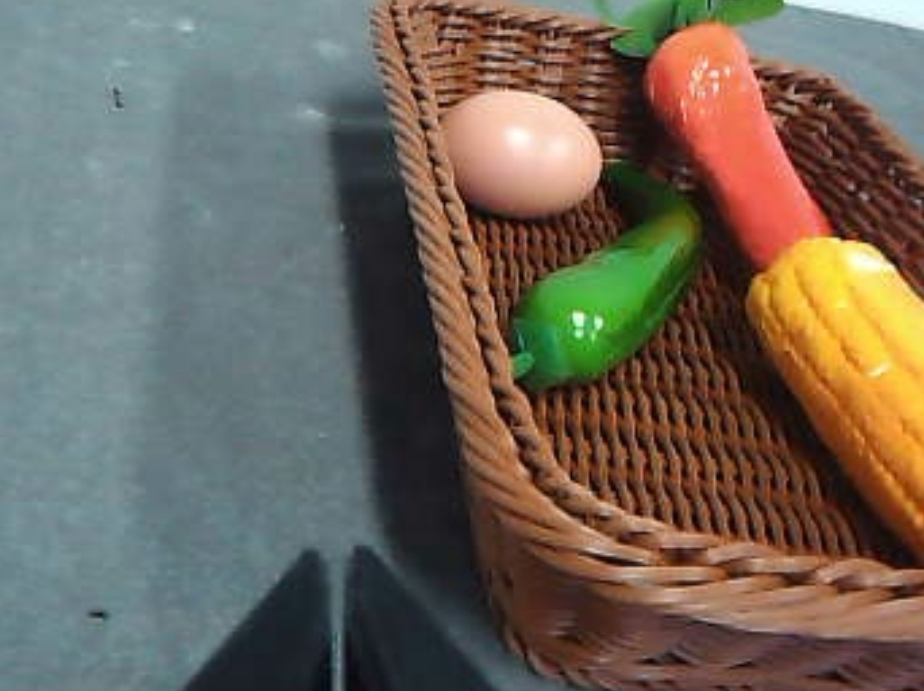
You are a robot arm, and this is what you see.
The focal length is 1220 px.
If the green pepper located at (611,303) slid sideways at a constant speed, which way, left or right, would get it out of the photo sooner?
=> right
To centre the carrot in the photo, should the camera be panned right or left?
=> right
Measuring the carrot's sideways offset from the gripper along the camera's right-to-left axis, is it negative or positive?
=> negative
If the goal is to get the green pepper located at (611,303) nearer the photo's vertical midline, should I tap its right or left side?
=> right
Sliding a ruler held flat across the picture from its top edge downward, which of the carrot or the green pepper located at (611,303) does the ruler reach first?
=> the carrot
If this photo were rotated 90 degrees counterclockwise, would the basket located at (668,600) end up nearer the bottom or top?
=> top
